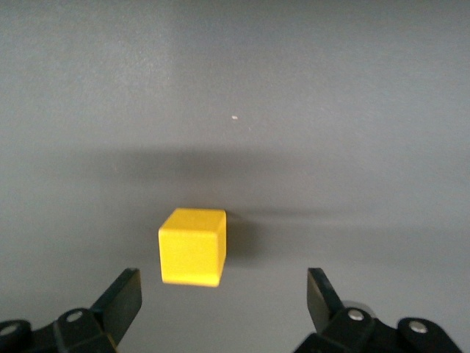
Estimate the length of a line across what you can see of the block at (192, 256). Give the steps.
Real size ≈ 6.9 cm
Edge pixels: (192, 208), (192, 284)
Size in pixels = 284 - 208 = 76 px
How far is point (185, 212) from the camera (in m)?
0.263
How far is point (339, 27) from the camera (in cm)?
22.4
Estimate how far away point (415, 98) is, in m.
0.231
